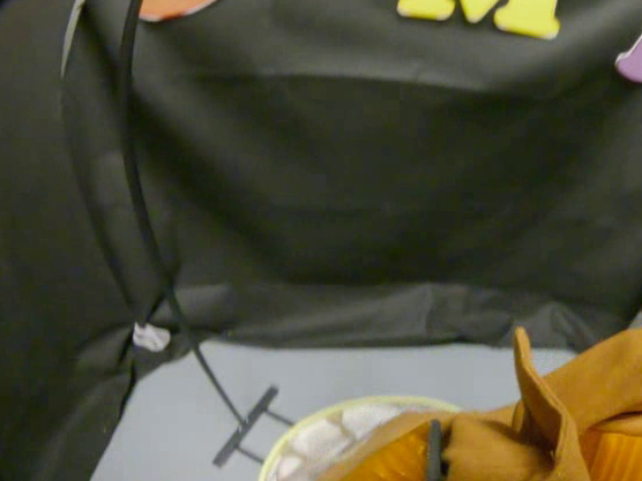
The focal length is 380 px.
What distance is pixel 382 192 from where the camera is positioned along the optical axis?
76.7cm

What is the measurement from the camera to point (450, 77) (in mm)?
602

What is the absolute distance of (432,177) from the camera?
73.0cm

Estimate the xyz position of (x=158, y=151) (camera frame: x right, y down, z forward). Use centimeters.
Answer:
(-38.6, -22.1, 76.2)

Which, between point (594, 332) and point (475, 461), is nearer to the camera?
point (475, 461)

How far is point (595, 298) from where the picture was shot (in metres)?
0.792

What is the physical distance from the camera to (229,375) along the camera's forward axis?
1066mm

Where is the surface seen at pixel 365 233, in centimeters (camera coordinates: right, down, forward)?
(9.9, -1.7, 83.5)

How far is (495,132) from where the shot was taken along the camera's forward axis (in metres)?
0.649

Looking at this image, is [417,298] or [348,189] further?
[417,298]

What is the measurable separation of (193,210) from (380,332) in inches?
24.23

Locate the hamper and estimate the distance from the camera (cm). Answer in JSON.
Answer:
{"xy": [315, 436], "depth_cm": 50.6}

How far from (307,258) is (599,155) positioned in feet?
2.412

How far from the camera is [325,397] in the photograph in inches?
37.79

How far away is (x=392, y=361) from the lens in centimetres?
101.4

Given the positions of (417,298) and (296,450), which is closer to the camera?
(296,450)

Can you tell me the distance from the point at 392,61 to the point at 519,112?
27.3 cm

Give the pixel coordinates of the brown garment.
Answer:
[513, 459]

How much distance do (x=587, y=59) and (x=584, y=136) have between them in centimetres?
19.9
